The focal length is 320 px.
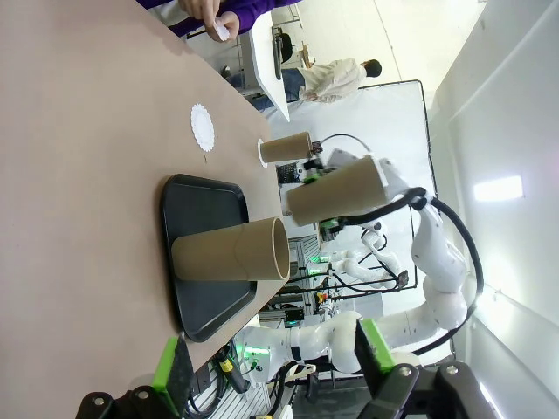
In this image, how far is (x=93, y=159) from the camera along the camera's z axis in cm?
30.6

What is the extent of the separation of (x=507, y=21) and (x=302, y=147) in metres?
2.52

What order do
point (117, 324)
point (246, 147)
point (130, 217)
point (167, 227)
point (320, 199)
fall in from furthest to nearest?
point (246, 147), point (320, 199), point (167, 227), point (130, 217), point (117, 324)

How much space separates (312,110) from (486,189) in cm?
214.6

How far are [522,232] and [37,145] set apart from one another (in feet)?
9.87

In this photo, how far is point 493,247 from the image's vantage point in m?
2.65

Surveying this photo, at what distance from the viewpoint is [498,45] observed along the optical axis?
2062mm

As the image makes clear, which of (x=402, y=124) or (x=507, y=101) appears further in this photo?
(x=402, y=124)

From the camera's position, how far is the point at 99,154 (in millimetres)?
316

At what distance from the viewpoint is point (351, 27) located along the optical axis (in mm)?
3550

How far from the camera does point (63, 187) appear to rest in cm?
26.1

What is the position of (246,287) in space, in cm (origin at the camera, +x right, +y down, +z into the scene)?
(-6.2, 16.2, 71.0)

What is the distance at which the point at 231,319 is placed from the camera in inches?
23.64

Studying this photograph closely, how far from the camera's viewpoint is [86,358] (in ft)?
0.83

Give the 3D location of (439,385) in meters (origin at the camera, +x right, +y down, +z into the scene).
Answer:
(0.054, 0.055, 0.083)

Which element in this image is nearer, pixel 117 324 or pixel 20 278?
pixel 20 278

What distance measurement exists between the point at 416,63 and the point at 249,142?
3.59 metres

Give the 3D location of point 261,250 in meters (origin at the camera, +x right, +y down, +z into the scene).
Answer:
(-0.015, 0.041, 0.378)

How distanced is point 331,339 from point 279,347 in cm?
16.4

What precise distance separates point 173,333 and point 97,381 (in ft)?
0.52

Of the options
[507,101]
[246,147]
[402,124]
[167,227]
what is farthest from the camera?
[402,124]

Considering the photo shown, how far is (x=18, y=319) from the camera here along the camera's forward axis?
0.19 m
